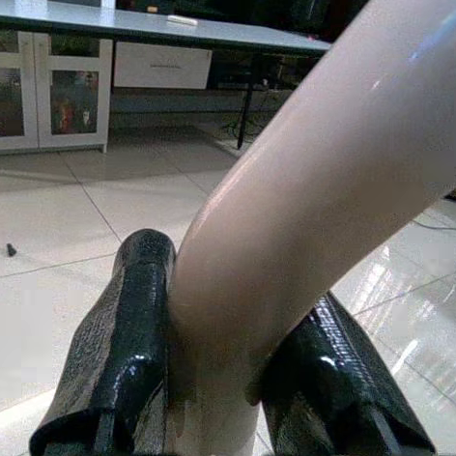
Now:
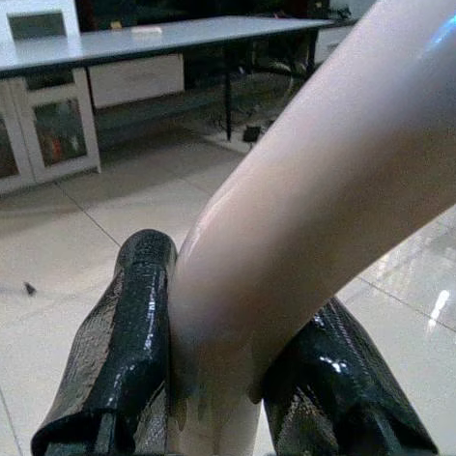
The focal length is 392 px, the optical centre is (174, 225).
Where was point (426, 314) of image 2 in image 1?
[397, 353]
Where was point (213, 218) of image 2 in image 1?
moved
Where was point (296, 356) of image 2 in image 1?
on the gripper
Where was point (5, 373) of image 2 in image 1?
out of view
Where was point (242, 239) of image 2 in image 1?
moved
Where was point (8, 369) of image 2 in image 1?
out of view
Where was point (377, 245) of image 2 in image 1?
on the gripper
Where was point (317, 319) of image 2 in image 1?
on the gripper
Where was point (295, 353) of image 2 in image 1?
on the gripper
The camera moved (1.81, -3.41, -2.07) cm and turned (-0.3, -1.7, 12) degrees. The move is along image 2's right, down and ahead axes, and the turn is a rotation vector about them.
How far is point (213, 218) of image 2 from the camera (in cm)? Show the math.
In image 1: it moved, so can't triangulate
Depth by eye ≈ 5.9 cm
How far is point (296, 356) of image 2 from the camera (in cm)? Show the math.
In image 1: it moves with the camera, so can't triangulate
Depth by eye ≈ 6.1 cm
